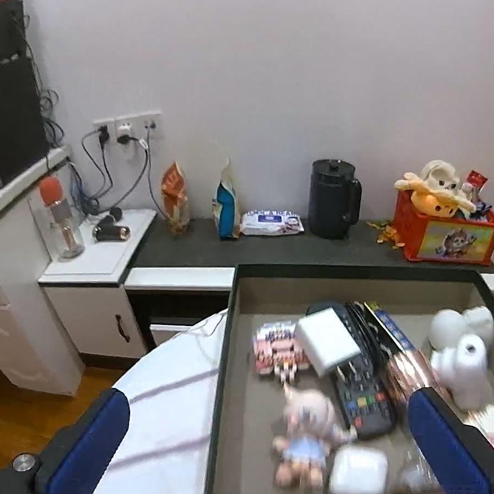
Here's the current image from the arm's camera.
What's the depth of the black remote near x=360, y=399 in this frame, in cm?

~26.7 cm

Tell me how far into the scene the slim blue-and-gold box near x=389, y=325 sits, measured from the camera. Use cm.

~32.0 cm

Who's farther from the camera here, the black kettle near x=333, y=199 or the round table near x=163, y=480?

the black kettle

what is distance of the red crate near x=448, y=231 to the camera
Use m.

~0.881 m

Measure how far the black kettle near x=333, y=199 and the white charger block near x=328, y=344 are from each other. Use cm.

~74.4 cm

